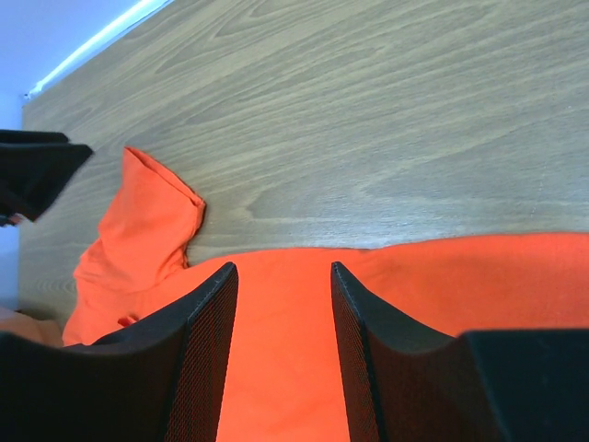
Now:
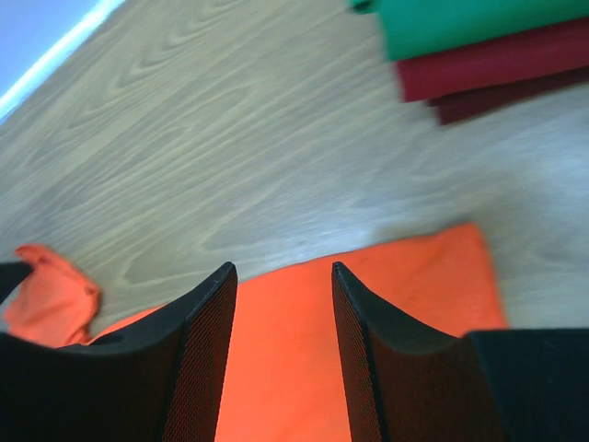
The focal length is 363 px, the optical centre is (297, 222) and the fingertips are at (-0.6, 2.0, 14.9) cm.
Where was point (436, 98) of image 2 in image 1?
out of view
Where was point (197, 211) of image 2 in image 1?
[367, 148]
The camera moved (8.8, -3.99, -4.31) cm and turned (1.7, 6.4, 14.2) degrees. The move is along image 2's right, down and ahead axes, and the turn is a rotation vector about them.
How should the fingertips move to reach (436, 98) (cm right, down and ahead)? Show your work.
Match in image 1: out of view, so can't triangulate
Estimated depth ≈ 17.3 cm
Right of the camera = (x − centre x) × depth ÷ focal length = (436 − 297) × 17.3 ÷ 363 = 6.6 cm
Down from the camera = (y − centre y) × depth ÷ focal length = (98 − 222) × 17.3 ÷ 363 = -5.9 cm
From the fingertips = (right, down, depth) − fingertips = (6.6, -5.9, 17.3) − (-0.6, 2.0, 14.9) = (7.2, -7.9, 2.4) cm
Would the fingertips close on that exact spot? no
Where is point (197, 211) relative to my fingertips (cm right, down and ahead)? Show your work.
Match in image 1: (367, 148)
Lens distortion: small
Corrected for the turn = (367, 148) rotated by (-1.7, -6.4, -14.2) degrees = (307, 150)
Parallax in x = 307 − 197 = 110 px
Pixels from centre = 307 − 297 = 10 px
Depth = (focal length × move right − pixels from centre × move ahead) ÷ parallax = (363 × 8.8 − 10 × (-4.31)) ÷ 110 = (3194.4 − (-43.1)) ÷ 110 = 3237.5 ÷ 110 = 29.4 cm
Right of the camera = (x − centre x) × depth ÷ focal length = (197 − 297) × 29.4 ÷ 363 = -8.1 cm
Down from the camera = (y − centre y) × depth ÷ focal length = (211 − 222) × 29.4 ÷ 363 = -0.9 cm
From the fingertips = (right, down, depth) − fingertips = (-8.1, -0.9, 29.4) − (-0.6, 2.0, 14.9) = (-7.5, -2.9, 14.5) cm
Would the fingertips close on that exact spot? no
